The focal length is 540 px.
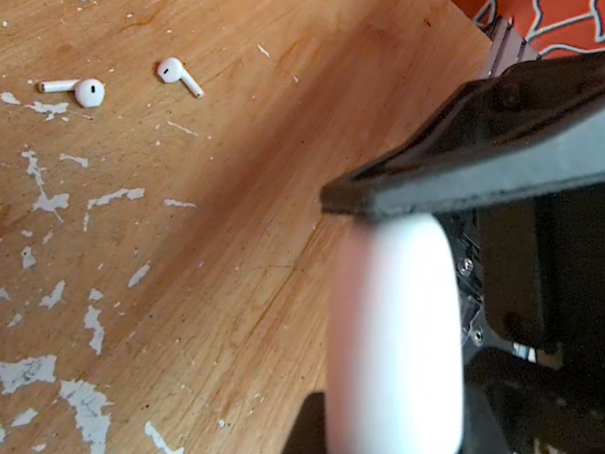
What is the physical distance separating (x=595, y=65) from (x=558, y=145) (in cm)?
3.7

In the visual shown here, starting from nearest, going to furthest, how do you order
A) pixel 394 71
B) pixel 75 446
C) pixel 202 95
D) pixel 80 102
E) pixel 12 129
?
pixel 75 446, pixel 12 129, pixel 80 102, pixel 202 95, pixel 394 71

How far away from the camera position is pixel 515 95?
13.0 cm

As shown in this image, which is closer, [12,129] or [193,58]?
[12,129]

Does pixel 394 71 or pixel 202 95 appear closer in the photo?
pixel 202 95

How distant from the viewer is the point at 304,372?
35.1cm

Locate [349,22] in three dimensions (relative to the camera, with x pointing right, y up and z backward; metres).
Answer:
(0.047, 0.186, -0.503)

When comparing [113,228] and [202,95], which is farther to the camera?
[202,95]

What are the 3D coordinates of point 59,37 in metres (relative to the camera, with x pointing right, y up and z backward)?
(-0.151, 0.114, -0.353)

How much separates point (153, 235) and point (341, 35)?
0.848 feet

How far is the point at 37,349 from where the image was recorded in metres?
0.29

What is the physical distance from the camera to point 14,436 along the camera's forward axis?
0.28 meters

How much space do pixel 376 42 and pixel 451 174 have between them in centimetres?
45.7

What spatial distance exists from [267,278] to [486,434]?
282 mm

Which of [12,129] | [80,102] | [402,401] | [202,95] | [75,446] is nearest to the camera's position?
[402,401]

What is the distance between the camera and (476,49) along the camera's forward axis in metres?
0.60

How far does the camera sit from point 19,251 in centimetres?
30.3

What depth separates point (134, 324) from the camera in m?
0.32

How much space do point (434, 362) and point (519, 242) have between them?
8.3 cm

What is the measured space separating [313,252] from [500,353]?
9.23 inches

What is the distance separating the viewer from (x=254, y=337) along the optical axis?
344mm

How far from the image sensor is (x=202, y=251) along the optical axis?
348mm

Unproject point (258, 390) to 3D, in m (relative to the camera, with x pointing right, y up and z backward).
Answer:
(-0.021, -0.082, -0.334)
